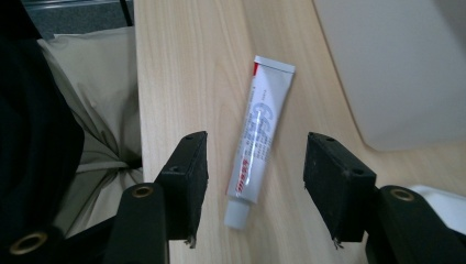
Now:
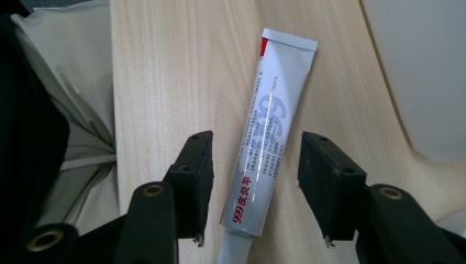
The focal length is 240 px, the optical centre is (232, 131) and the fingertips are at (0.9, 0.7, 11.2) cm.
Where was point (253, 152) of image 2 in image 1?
[249, 143]
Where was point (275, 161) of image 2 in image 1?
[265, 149]
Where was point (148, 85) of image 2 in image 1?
[167, 96]
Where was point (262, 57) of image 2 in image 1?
[254, 76]
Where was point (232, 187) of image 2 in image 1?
[234, 168]
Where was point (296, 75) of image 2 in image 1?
[279, 89]
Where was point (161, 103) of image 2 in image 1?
[176, 110]
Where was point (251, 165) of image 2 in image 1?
[248, 151]
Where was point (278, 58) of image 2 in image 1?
[266, 77]
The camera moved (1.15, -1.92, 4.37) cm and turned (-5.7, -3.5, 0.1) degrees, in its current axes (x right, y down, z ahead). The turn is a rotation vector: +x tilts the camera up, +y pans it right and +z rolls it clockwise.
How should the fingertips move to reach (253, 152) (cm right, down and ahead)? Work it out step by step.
Match in image 1: (249, 143)
Lens distortion: small
Without the rotation = (249, 143) rotated by (5.7, 3.5, -0.1) degrees = (264, 119)
Shift in y = 119 - 152 = -33 px
Pixels from centre = 119 - 131 = -12 px
Depth = (focal length * move down - pixels from centre * move ahead) / shift = (240 * (-1.92) - (-12) * 4.37) / (-33) = (-460.8 - (-52.44)) / (-33) = -408.36 / (-33) = 12.4 cm
Right of the camera = (x - centre x) * depth / focal length = (253 - 232) * 12.4 / 240 = 1.1 cm
Down from the camera = (y - centre y) * depth / focal length = (152 - 131) * 12.4 / 240 = 1.1 cm
Offset = (right, down, depth) - fingertips = (1.1, 1.1, 12.4) - (0.9, 0.7, 11.2) = (0.2, 0.4, 1.2) cm
Would the fingertips close on that exact spot? maybe
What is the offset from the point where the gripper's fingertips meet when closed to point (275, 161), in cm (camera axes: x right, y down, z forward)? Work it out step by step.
Match in image 1: (265, 149)
Lens distortion: small
Without the rotation = (265, 149) rotated by (5.7, 3.5, -0.1) degrees = (280, 125)
Shift in y = 125 - 161 = -36 px
Pixels from centre = 125 - 131 = -6 px
Depth = (focal length * move down - pixels from centre * move ahead) / shift = (240 * (-1.92) - (-6) * 4.37) / (-36) = (-460.8 - (-26.22)) / (-36) = -434.58 / (-36) = 12.1 cm
Right of the camera = (x - centre x) * depth / focal length = (275 - 232) * 12.1 / 240 = 2.2 cm
Down from the camera = (y - centre y) * depth / focal length = (161 - 131) * 12.1 / 240 = 1.5 cm
Offset = (right, down, depth) - fingertips = (2.2, 1.5, 12.1) - (0.9, 0.7, 11.2) = (1.3, 0.8, 0.9) cm
Would the fingertips close on that exact spot? maybe
